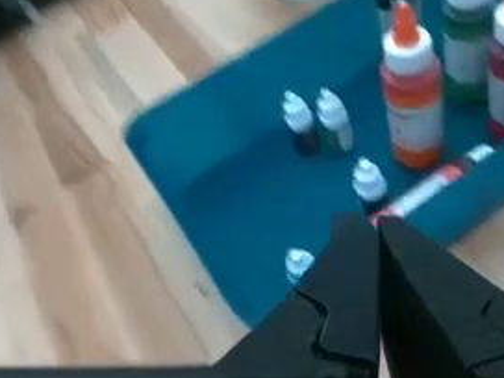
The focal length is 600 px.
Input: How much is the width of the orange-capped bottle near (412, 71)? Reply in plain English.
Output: The true width of the orange-capped bottle near (412, 71) is 3.4 centimeters.
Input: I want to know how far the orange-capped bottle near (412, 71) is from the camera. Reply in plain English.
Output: Relative to the camera, the orange-capped bottle near (412, 71) sits at a depth of 34.0 centimeters.
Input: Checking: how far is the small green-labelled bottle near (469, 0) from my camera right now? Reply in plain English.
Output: The camera is separated from the small green-labelled bottle near (469, 0) by 37.2 centimeters.
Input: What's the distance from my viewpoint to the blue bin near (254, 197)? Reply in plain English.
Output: The distance from the camera to the blue bin near (254, 197) is 41.9 centimeters.
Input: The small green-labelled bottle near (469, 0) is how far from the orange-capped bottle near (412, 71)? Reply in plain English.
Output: The 3D distance between the orange-capped bottle near (412, 71) and the small green-labelled bottle near (469, 0) comes to 7.0 centimeters.
